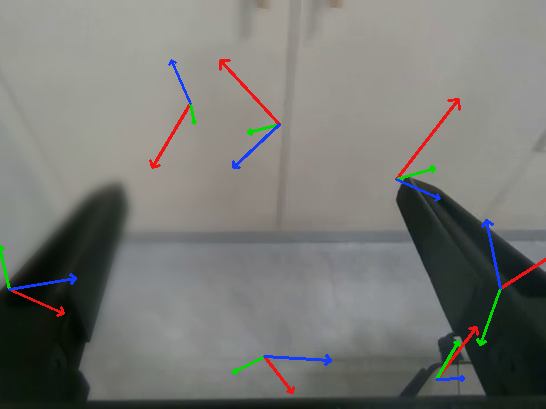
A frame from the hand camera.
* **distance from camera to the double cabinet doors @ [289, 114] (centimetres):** 50.5
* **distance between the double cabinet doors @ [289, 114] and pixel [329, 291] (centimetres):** 40.3
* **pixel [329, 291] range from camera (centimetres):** 76.3
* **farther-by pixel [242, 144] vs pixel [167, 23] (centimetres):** 13.9
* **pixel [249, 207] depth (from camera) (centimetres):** 67.0
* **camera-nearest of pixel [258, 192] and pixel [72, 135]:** pixel [72, 135]
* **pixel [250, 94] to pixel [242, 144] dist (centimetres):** 8.7
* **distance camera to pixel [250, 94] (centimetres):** 48.1
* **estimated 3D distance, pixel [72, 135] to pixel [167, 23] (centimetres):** 24.5
